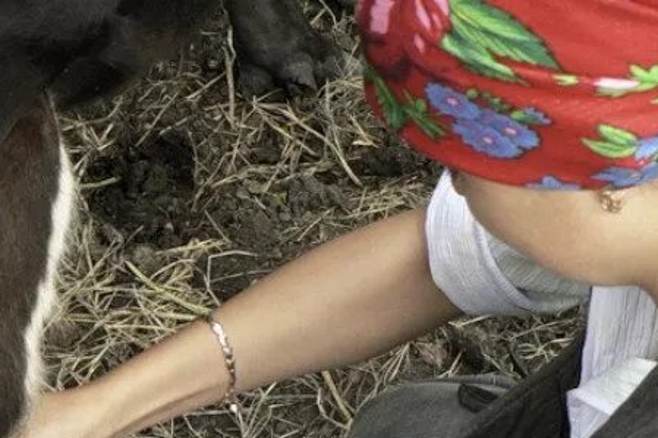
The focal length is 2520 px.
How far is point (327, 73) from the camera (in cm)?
222.2
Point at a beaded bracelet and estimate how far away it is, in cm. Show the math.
Location: (227, 361)
Edges: (213, 315), (235, 409)
Apparent span = sqrt((235 - 213)^2 + (409 - 315)^2) = 97 px
True span ≈ 6.0 cm
Depth = focal length * true span / apparent span = 2520 * 6.0 / 97 = 155.9 cm
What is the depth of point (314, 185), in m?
2.134
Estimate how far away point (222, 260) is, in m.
2.081
